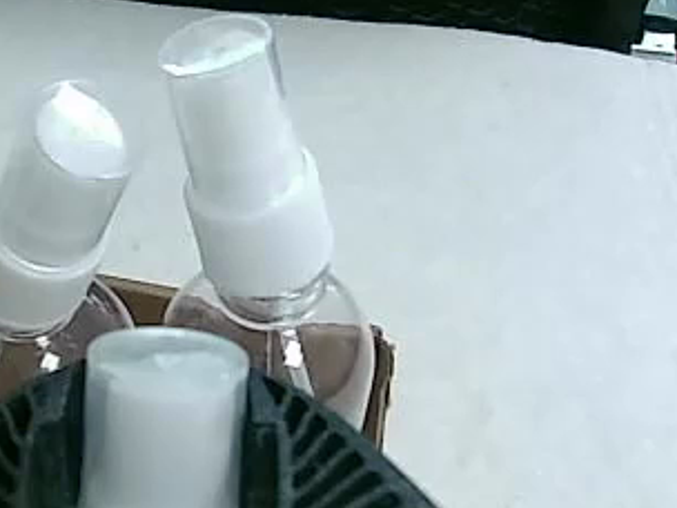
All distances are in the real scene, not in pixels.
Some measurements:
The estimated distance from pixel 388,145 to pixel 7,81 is 16.0 cm.
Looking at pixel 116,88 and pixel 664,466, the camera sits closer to pixel 664,466.
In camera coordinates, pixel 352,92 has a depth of 43.1 cm.
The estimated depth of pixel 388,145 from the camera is 40.8 cm.
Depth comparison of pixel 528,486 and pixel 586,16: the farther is pixel 586,16.
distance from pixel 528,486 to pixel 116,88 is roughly 23.3 cm
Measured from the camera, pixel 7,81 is 40.8 cm away.
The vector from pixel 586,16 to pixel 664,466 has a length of 39.3 cm.
